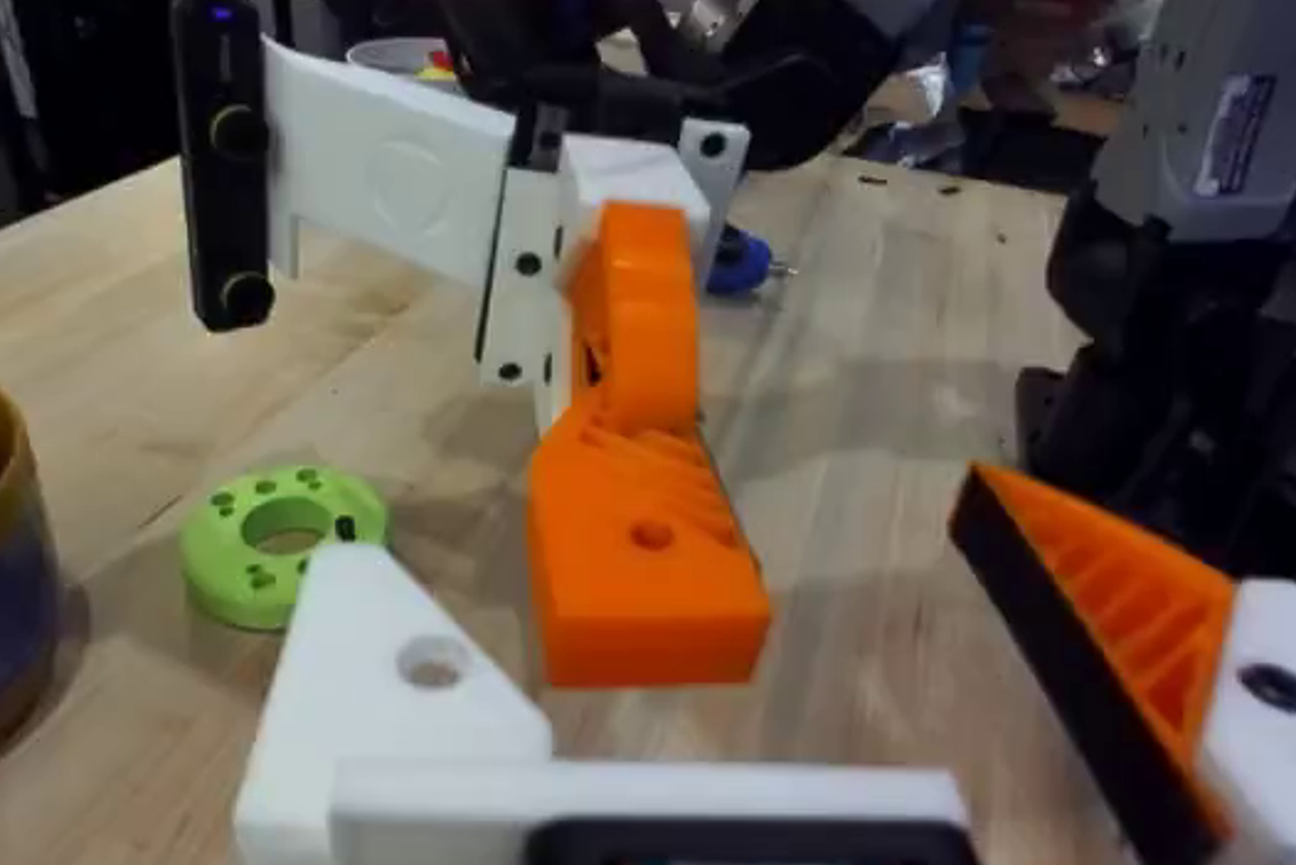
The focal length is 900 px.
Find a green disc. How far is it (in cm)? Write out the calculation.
Location: (291, 508)
Endpoints: (197, 604), (346, 475)
Size in pixels = sqrt((346 - 197)^2 + (604 - 475)^2) = 197 px
Real size ≈ 8.6 cm
Distance from the camera = focal length * real size / size in pixels = 900 * 8.6 / 197 = 39.3 cm
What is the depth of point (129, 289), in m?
0.59
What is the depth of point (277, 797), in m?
0.13
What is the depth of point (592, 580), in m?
0.15
